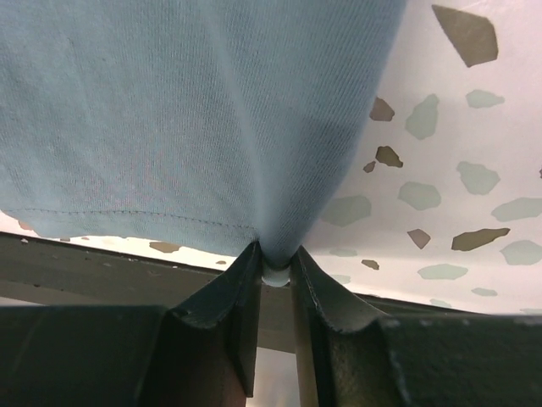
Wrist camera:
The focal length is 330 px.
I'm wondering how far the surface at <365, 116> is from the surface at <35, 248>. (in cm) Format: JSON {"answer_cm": 20.7}
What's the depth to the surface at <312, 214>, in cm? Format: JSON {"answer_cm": 12.0}
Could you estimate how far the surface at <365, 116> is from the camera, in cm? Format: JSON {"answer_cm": 8.9}
